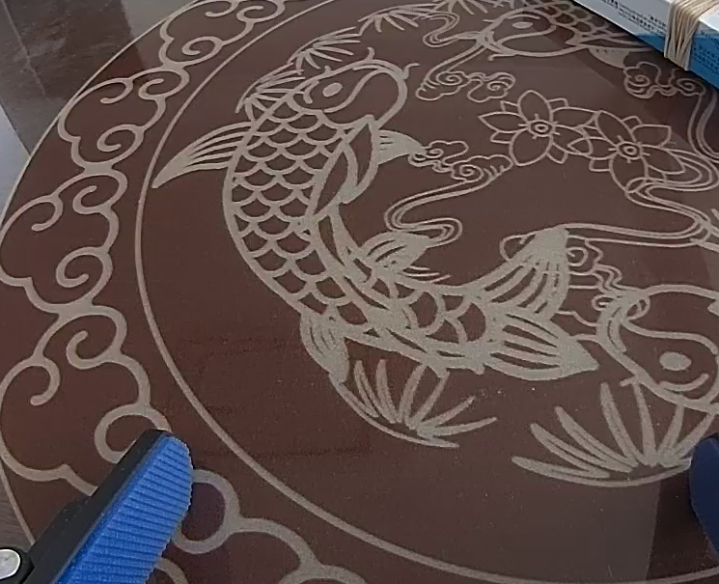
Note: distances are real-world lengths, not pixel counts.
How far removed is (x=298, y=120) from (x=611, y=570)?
15.0 centimetres

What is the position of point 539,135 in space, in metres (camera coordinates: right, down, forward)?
(0.053, -0.046, 0.165)

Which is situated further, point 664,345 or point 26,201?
point 26,201

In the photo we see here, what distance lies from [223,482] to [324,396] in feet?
0.10

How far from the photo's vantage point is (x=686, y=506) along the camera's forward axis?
4.05 inches

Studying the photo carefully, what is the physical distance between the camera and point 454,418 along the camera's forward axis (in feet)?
0.40

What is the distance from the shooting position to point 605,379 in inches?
4.77

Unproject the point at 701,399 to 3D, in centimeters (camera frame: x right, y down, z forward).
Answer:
(7.5, 2.5, 11.5)

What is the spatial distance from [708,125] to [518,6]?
0.295 ft

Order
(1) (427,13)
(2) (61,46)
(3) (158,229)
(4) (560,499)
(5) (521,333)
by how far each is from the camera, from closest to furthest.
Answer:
(4) (560,499) → (5) (521,333) → (3) (158,229) → (1) (427,13) → (2) (61,46)

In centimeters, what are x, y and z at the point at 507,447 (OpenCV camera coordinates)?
(3.0, 3.2, 11.6)

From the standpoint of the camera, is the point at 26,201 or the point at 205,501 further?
the point at 26,201

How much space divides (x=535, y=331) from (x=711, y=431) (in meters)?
0.05

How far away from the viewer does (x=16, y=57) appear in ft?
0.77

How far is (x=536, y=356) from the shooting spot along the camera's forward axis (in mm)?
126

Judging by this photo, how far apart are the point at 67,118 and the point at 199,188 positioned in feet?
0.26

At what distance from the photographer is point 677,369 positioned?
12.0cm

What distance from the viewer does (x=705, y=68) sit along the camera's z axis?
0.17m

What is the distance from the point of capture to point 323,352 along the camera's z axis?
5.25 inches

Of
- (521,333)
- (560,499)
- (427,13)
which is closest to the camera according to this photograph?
(560,499)

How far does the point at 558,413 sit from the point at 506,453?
1.4cm

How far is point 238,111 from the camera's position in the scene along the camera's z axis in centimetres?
18.5

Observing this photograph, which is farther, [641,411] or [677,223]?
[677,223]
